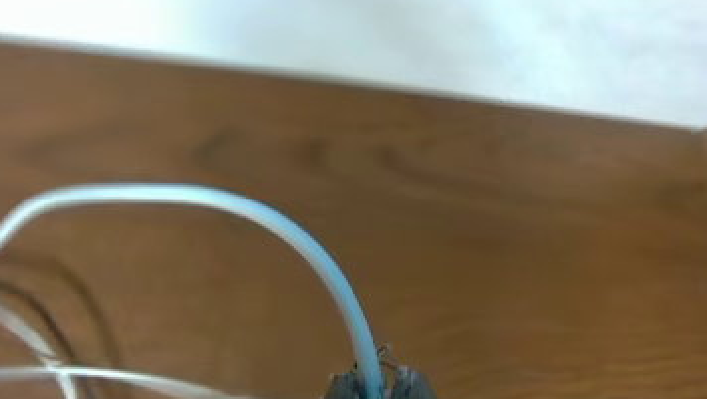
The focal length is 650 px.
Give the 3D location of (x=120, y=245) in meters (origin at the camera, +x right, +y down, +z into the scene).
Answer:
(-0.185, 0.036, 0.516)

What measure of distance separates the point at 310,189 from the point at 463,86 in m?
0.20

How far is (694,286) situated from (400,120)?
350 mm

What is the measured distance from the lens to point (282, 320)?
0.53m

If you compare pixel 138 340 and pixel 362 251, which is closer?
pixel 138 340

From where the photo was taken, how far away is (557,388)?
57.1 centimetres

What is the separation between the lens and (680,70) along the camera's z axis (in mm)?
633

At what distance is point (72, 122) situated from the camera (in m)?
0.54

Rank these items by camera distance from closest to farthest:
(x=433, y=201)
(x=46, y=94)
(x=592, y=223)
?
1. (x=46, y=94)
2. (x=433, y=201)
3. (x=592, y=223)

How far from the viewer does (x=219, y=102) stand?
588 millimetres

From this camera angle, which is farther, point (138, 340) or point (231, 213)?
point (231, 213)

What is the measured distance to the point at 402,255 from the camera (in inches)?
22.82

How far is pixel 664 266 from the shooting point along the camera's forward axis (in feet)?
2.15

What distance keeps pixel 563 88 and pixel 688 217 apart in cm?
20.1

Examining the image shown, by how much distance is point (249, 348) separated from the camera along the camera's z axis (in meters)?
0.51

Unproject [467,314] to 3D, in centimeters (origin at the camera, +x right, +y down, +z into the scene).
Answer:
(10.3, 10.3, 57.5)

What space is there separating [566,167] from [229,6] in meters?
0.37

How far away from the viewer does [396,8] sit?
53.7cm

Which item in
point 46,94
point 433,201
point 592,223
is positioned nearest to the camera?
point 46,94

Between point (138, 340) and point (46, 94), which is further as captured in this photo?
point (46, 94)

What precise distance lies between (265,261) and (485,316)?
0.20 metres

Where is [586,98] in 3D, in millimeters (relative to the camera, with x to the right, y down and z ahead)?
(247, -107, 676)

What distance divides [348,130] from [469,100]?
14.0cm
